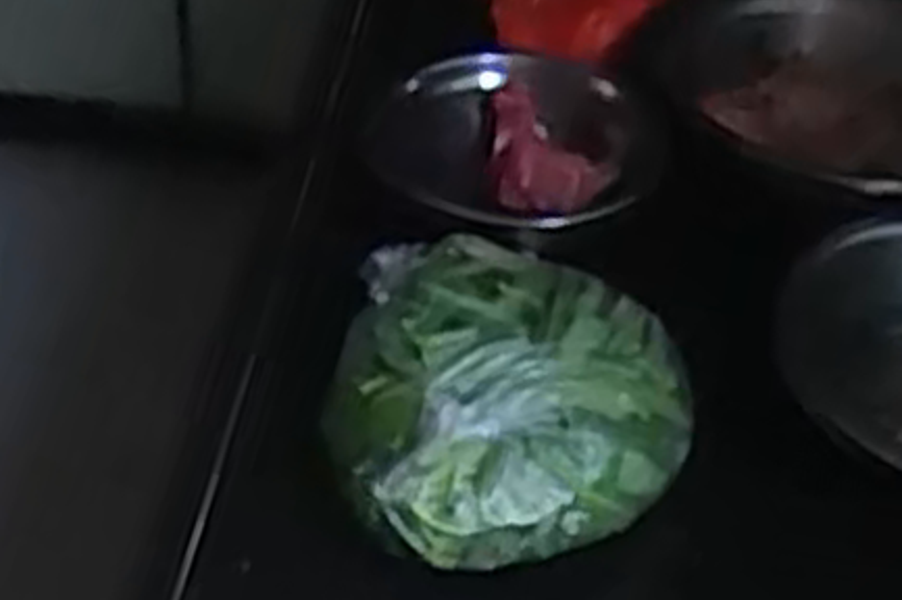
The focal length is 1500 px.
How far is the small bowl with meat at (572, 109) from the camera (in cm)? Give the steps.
Edge pixels: (373, 109), (657, 174)
Physical size ≈ 14.8 cm
Size in the image = √((657 − 373)² + (174 − 109)²) = 291 px
Distance = focal length × physical size / size in the image = 1500 × 14.8 / 291 = 76.3 cm
